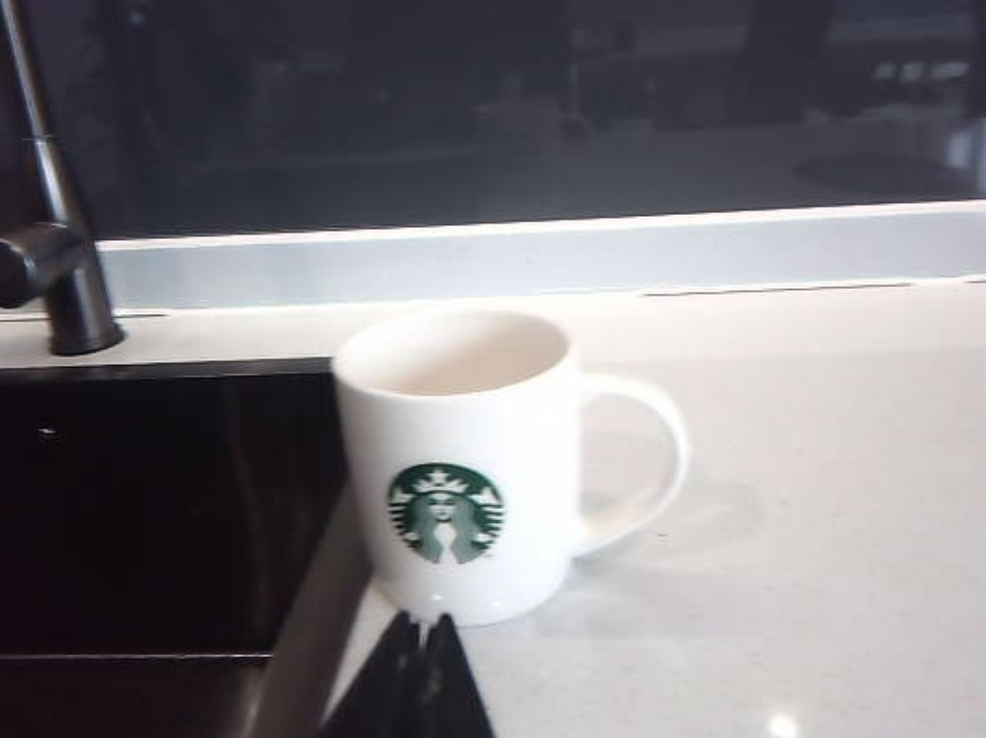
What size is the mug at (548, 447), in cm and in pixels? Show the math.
Actual span ≈ 11.6 cm
Edges: (356, 492), (682, 416)
Apparent span = sqrt((682 - 356)^2 + (492 - 416)^2) = 335 px
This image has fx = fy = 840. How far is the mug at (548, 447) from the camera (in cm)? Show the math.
Depth = focal length * actual span / apparent span = 840 * 11.6 / 335 = 29.1 cm
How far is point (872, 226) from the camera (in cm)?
59.8
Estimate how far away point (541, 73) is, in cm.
59.6
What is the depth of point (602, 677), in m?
0.27
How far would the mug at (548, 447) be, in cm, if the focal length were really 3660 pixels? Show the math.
Depth = focal length * actual span / apparent span = 3660 * 11.6 / 335 = 126.7 cm
